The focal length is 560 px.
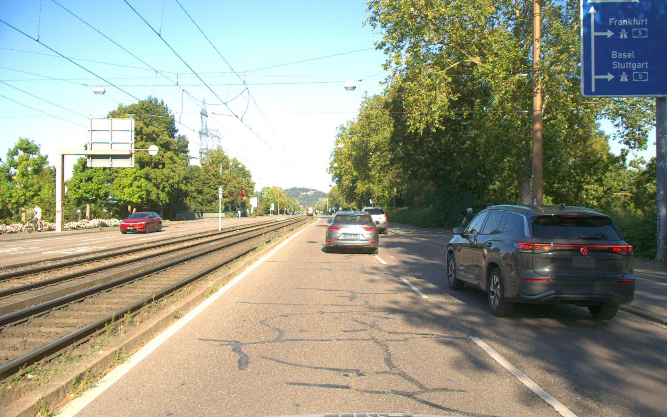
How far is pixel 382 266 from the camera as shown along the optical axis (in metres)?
15.6

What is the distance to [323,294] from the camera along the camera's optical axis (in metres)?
10.3

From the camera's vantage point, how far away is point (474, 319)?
822 cm

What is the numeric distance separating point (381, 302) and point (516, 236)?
2.63m

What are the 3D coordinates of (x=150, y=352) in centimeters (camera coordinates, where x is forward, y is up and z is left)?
(595, -149, 200)

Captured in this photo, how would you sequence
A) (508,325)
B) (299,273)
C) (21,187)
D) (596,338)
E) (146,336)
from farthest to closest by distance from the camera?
(21,187) > (299,273) > (508,325) > (596,338) > (146,336)

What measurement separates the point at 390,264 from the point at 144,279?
6.63 m

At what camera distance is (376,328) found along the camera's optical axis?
748 centimetres

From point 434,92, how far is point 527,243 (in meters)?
21.1

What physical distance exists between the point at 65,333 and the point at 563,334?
268 inches

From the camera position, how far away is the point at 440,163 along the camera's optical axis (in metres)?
40.1

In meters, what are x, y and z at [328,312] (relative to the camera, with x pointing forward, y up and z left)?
(8.56, -1.56, 0.16)

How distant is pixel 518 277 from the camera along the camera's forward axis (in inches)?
304

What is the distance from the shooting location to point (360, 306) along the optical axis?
9016 mm

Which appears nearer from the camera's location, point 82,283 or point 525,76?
point 82,283

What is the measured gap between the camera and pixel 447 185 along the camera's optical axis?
4066 centimetres

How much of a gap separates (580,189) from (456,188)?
7.44 m

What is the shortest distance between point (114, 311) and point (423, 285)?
6023 millimetres

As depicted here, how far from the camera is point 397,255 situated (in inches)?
772

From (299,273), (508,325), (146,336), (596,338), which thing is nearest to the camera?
(146,336)

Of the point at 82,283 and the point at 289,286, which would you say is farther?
the point at 82,283

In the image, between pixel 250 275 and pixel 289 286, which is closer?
pixel 289 286

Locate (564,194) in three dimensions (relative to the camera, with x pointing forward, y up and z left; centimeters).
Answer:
(3921, 73, -1574)
